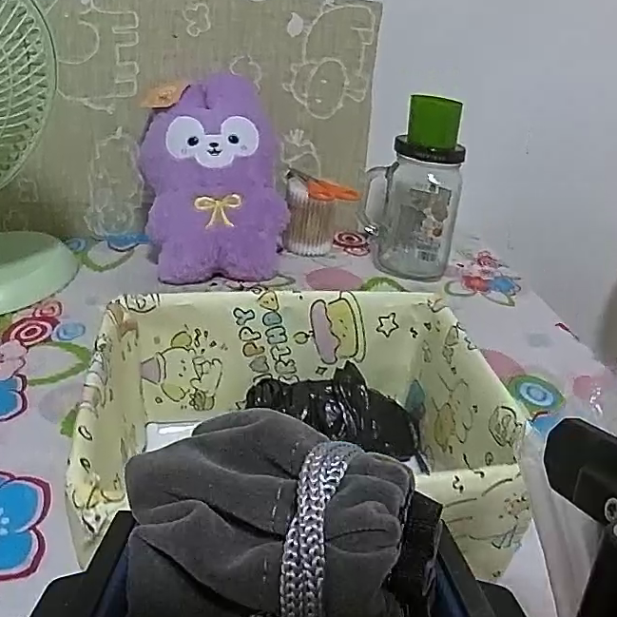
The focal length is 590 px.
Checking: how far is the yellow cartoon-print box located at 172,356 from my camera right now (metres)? 0.337 metres
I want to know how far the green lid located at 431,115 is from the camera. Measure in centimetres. 50.6 centimetres
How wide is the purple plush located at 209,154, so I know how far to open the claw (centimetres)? 12.5 centimetres
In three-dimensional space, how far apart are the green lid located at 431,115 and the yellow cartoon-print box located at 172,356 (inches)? 14.0 inches
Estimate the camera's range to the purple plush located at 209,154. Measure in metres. 0.529 metres
